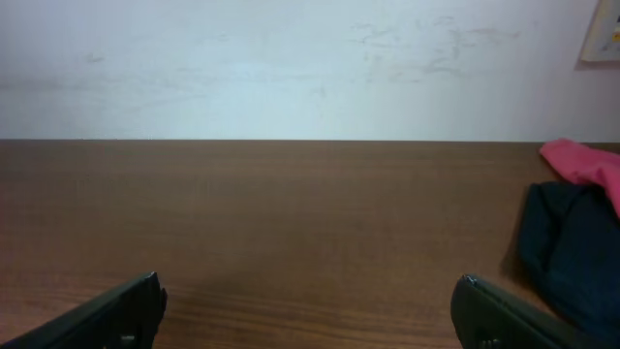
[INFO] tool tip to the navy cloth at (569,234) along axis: 0.193 metres.
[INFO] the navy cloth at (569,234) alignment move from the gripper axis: Right: 0.266 metres and down: 0.117 metres.
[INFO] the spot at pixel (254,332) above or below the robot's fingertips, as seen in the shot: Below.
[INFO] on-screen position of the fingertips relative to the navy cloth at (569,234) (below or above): Below.
